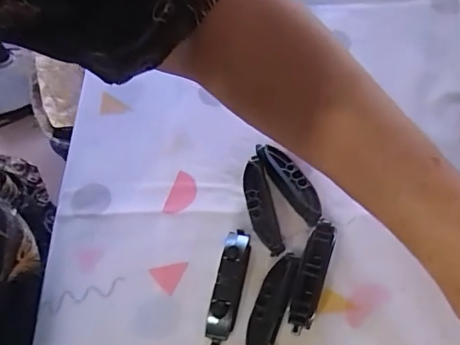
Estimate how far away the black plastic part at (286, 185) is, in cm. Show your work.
Edges: (257, 144), (319, 220)
True span ≈ 7.7 cm
Apparent span = √((319 − 257)² + (220 − 144)²) = 98 px
Focal length ≈ 460 px
Distance = focal length × true span ÷ apparent span = 460 × 7.7 ÷ 98 = 36.1 cm
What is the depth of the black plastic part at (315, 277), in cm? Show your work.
Edges: (328, 221), (294, 333)
True span ≈ 8.2 cm
Apparent span = √((328 − 294)² + (333 − 221)²) = 117 px
Distance = focal length × true span ÷ apparent span = 460 × 8.2 ÷ 117 = 32.2 cm
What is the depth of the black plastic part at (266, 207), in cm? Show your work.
Edges: (249, 160), (275, 256)
True span ≈ 7.6 cm
Apparent span = √((275 − 249)² + (256 − 160)²) = 99 px
Distance = focal length × true span ÷ apparent span = 460 × 7.6 ÷ 99 = 35.3 cm
